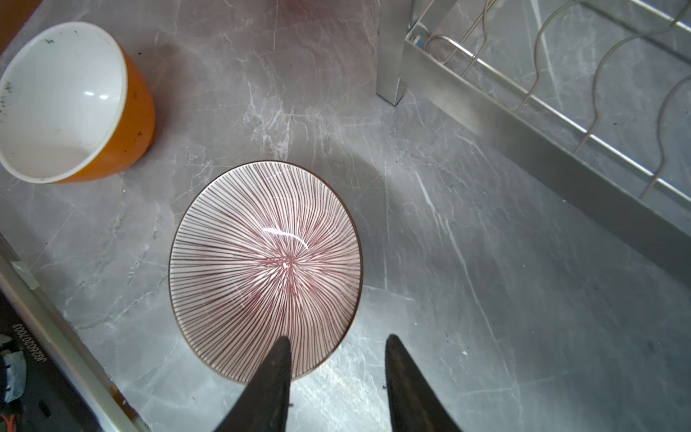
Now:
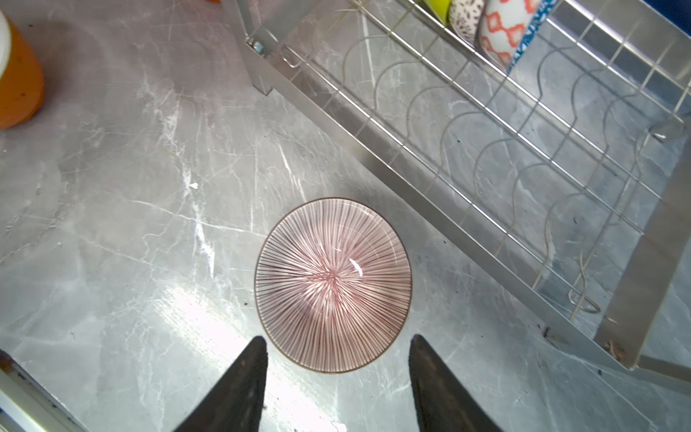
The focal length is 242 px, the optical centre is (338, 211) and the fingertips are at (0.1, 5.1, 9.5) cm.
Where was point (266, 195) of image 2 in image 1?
[403, 241]
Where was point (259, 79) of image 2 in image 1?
[395, 83]
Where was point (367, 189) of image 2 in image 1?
[551, 234]
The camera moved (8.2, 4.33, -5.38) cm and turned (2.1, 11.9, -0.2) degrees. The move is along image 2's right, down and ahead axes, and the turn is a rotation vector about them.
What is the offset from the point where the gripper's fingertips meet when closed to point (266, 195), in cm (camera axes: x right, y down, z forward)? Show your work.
Same point in image 1: (403, 241)
Lens distortion: small
Corrected for the turn = (403, 241) rotated by (-2.1, -11.9, 0.2) degrees = (351, 249)
Disparity in x = 351 - 266 = 85 px
Pixels from centre = 351 - 338 = 13 px
Depth = (focal length × move right - pixels from centre × move ahead) / disparity = (242 × 8.2 - 13 × (-5.38)) / 85 = (1984.4 - (-69.94)) / 85 = 2054.34 / 85 = 24.2 cm
Right of the camera = (x - centre x) × depth / focal length = (266 - 338) × 24.2 / 242 = -7.2 cm
Down from the camera = (y - centre y) × depth / focal length = (195 - 211) × 24.2 / 242 = -1.6 cm
From the fingertips = (right, down, depth) - fingertips = (-7.2, -1.6, 24.2) - (0.1, 5.1, 9.5) = (-7.3, -6.7, 14.7) cm
Is that point where the fingertips would close? no
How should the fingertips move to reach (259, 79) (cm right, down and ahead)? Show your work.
Same point in image 1: (395, 83)
Lens distortion: small
Corrected for the turn = (395, 83) rotated by (-2.1, -11.9, 0.2) degrees = (344, 97)
Disparity in x = 344 - 259 = 85 px
Pixels from centre = 344 - 338 = 6 px
Depth = (focal length × move right - pixels from centre × move ahead) / disparity = (242 × 8.2 - 6 × (-5.38)) / 85 = (1984.4 - (-32.28)) / 85 = 2016.68 / 85 = 23.7 cm
Right of the camera ≈ -7.7 cm
Down from the camera ≈ -12.1 cm
From the fingertips = (right, down, depth) - fingertips = (-7.7, -12.1, 23.7) - (0.1, 5.1, 9.5) = (-7.8, -17.2, 14.2) cm
Is that point where the fingertips would close? no
